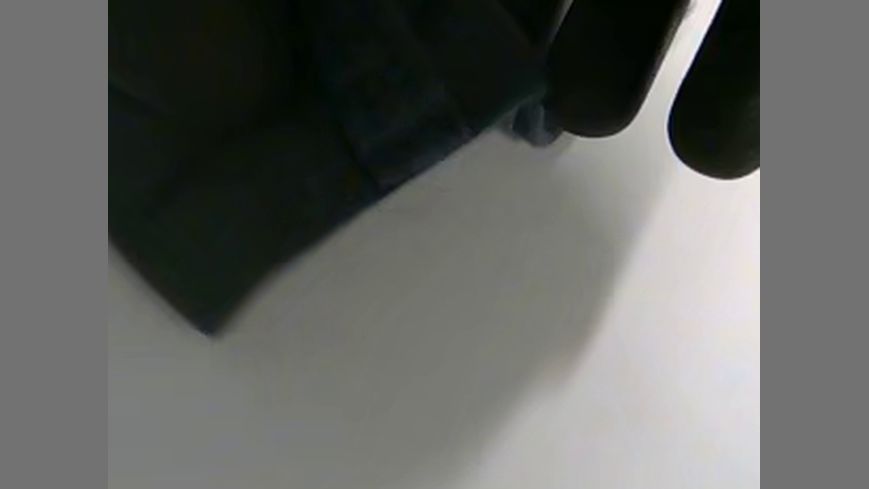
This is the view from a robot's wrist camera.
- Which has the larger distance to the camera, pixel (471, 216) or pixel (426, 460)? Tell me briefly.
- Pixel (471, 216).
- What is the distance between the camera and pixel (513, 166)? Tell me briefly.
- Looks like 17.3 centimetres.
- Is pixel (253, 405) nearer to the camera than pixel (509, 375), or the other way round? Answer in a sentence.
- Pixel (253, 405) is nearer.
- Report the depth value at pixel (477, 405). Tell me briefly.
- About 14.5 centimetres.
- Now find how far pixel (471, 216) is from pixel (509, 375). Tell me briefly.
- Around 3.1 centimetres, point to point.
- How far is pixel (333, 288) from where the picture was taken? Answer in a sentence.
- Its depth is about 14.3 centimetres.
